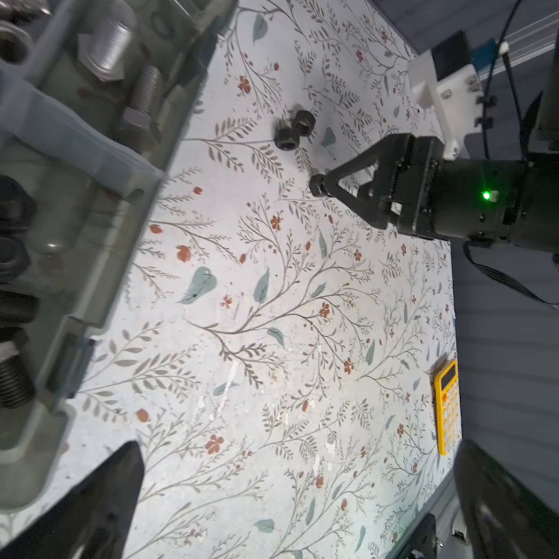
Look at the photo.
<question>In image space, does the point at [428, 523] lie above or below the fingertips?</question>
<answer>Below.</answer>
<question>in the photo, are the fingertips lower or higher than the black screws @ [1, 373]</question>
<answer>Lower.</answer>
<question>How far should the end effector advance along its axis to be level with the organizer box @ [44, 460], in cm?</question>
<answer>Roughly 2.8 centimeters.</answer>
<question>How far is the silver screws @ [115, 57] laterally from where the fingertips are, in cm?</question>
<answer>10.1 centimeters left.</answer>
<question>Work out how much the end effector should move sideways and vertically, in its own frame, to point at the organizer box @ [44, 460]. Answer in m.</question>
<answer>0.108 meters left, 0.038 meters down.</answer>
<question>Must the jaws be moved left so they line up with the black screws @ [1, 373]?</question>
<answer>Yes.</answer>
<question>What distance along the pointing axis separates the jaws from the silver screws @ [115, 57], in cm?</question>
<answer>Roughly 15.1 centimeters.</answer>
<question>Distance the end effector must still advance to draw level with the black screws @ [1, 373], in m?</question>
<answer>Roughly 0.052 meters.</answer>
